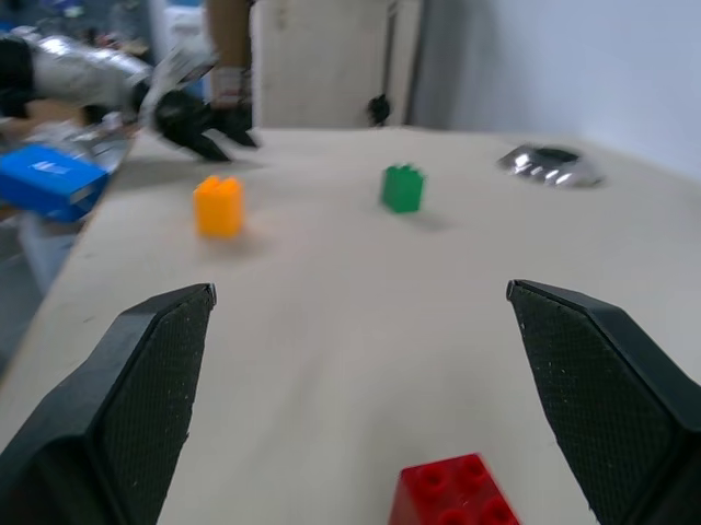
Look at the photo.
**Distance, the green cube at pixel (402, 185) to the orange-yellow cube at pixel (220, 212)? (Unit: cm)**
Just about 18.2 centimetres.

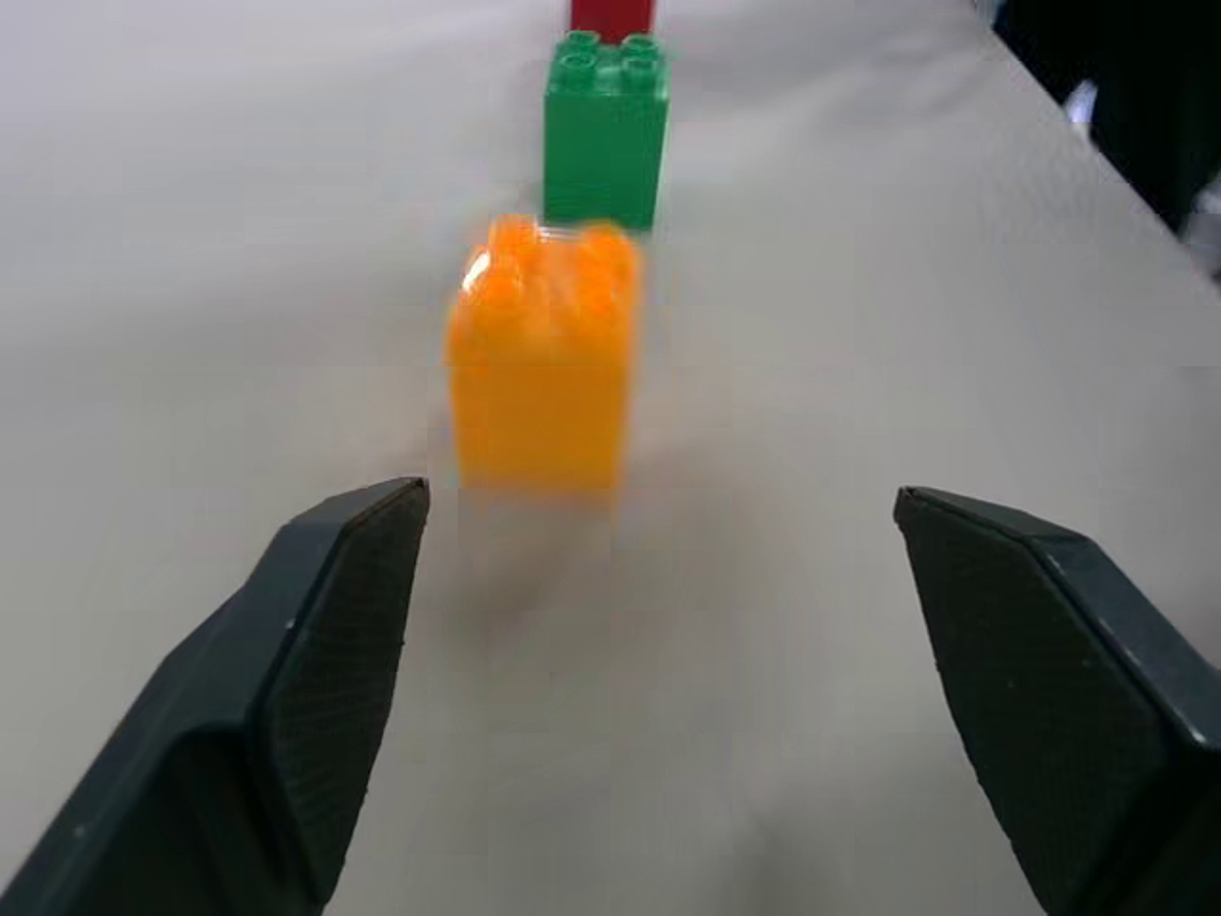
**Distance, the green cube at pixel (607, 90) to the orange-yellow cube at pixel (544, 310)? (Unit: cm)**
Just about 10.1 centimetres.

